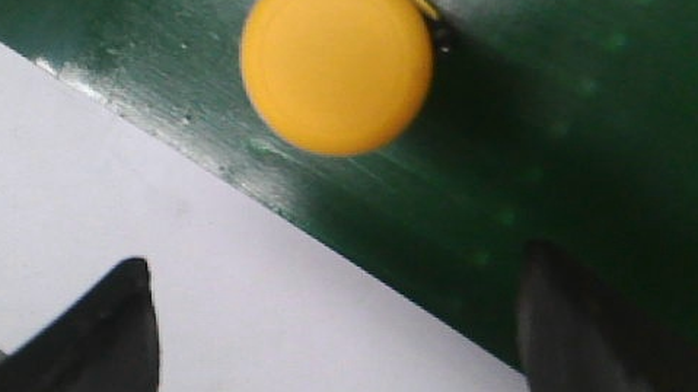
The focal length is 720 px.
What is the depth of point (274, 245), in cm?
30.0
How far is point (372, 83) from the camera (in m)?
0.138
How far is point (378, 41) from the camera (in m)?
0.137
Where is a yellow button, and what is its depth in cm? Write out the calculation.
Location: (335, 50)
Edge pixels: (241, 59), (432, 59)
Size in the image = 432 - 241 = 191 px
Real size ≈ 3.8 cm
Distance = focal length * real size / size in the image = 720 * 3.8 / 191 = 14.3 cm
